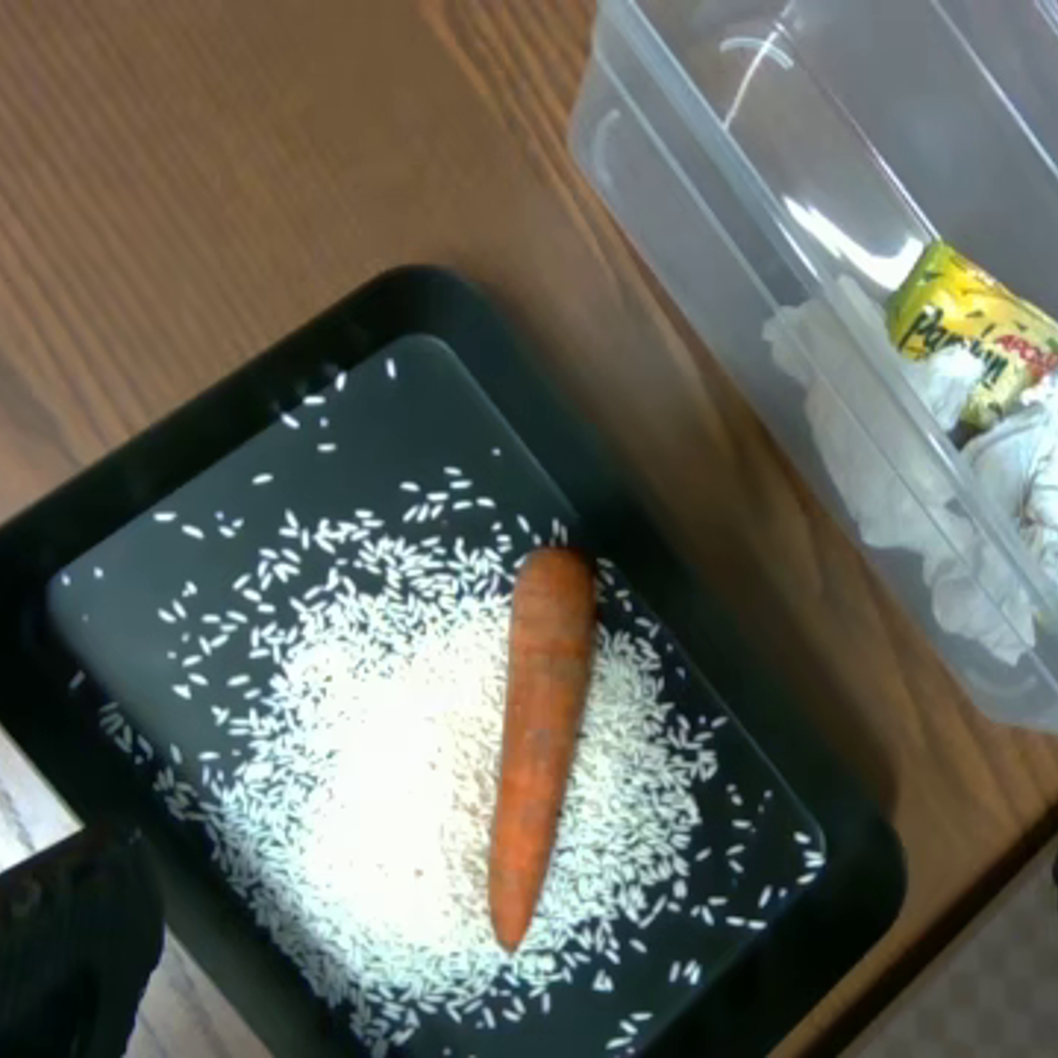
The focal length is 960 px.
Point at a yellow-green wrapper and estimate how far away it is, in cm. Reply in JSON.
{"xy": [994, 351], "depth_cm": 35.0}
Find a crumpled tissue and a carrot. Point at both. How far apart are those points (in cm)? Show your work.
Crumpled tissue: pixel (891, 483), depth ~ 31.6 cm
Carrot: pixel (536, 733), depth ~ 31.0 cm
Difference in the image plane ~ 14.3 cm
Depth difference = 31.6 - 31.0 = 0.6 cm
Distance = sqrt(difference in the image plane**2 + depth difference**2) = sqrt(14.3**2 + 0.6**2) = 14.3 cm
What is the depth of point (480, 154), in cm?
35.3
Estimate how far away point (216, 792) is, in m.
0.305
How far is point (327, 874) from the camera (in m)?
0.310
